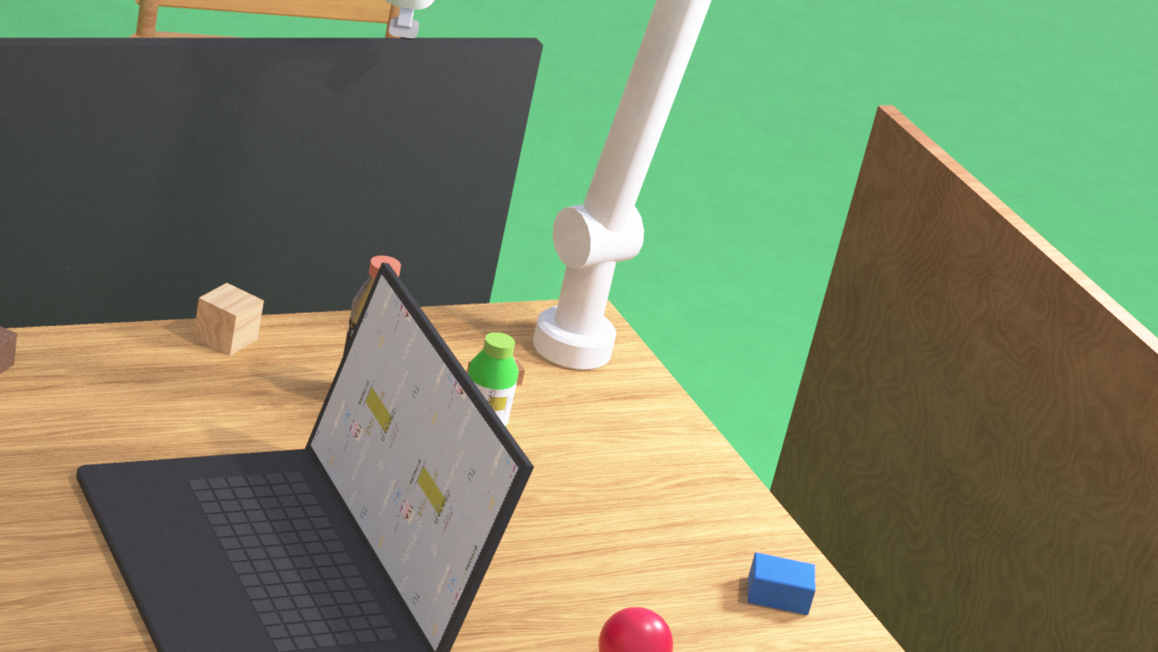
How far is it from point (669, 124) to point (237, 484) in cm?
276.1

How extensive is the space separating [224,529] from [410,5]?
75.8 cm

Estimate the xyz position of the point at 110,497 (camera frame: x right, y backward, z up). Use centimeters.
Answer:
(-42.9, -234.3, -15.7)

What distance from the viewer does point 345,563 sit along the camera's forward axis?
2.325 meters

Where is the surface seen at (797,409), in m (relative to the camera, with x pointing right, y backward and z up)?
(0.267, -3.126, -0.103)

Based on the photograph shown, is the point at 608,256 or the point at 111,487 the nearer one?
the point at 111,487

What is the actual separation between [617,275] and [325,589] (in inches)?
87.15

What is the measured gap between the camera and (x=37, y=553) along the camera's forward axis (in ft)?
7.436

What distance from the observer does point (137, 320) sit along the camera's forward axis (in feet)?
9.820

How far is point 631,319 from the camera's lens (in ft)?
14.190

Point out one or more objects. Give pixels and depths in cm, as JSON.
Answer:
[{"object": "laptop", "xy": [327, 510], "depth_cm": 239.6}]

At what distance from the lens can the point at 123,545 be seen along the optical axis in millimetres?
2282

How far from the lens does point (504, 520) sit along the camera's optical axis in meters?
2.166

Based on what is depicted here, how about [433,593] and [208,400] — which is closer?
[433,593]

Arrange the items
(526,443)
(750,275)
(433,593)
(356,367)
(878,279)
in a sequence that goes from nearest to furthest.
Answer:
(433,593), (356,367), (526,443), (878,279), (750,275)

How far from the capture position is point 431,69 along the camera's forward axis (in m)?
2.984

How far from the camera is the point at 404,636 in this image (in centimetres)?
224.8

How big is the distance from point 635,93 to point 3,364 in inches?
26.87
